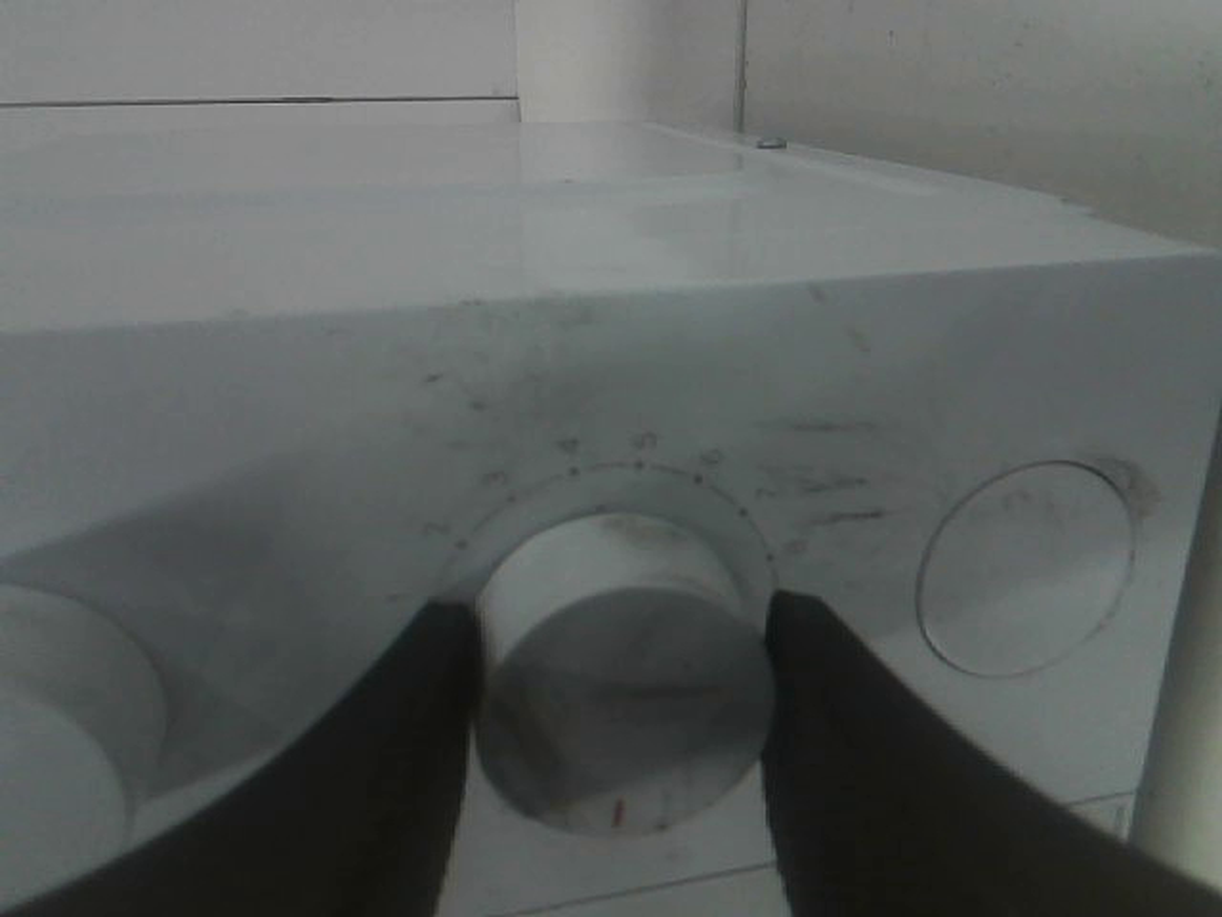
**how wide the round button is in centimetres? Format: JSON**
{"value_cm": 3.5}

**What's the range from the camera to the round button in centimetres? Format: JSON**
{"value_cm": 14.0}

